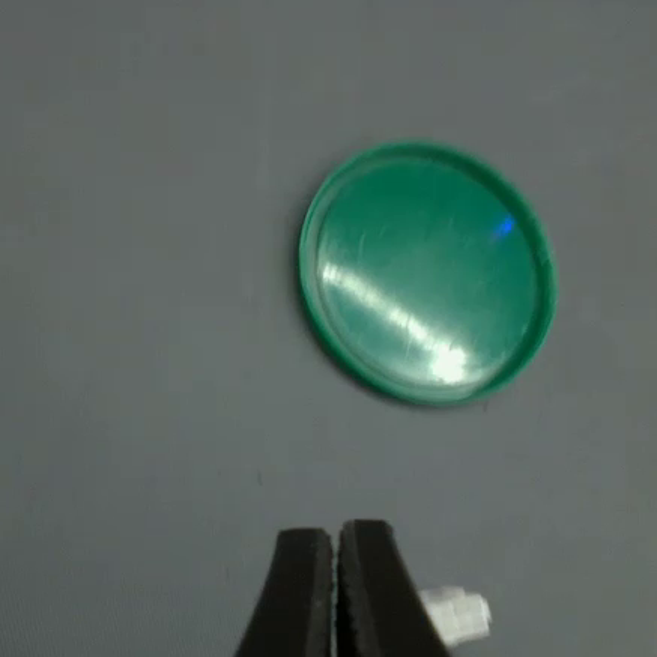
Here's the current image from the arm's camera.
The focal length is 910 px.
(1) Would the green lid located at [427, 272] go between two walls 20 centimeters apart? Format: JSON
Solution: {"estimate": true}
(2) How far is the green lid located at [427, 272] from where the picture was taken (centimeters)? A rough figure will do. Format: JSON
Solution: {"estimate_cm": 29}
